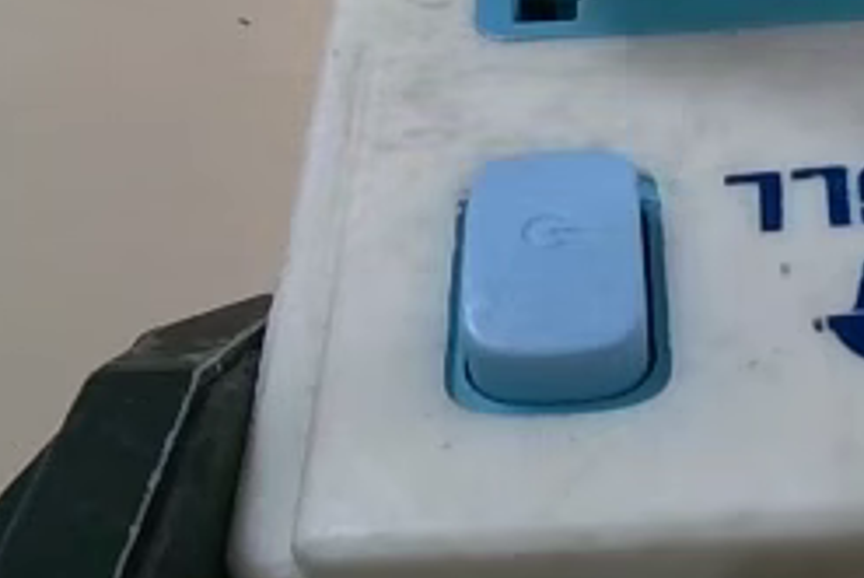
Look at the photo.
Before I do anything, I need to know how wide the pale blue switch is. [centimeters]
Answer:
1.1 centimetres
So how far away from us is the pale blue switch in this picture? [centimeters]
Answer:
7.7 centimetres
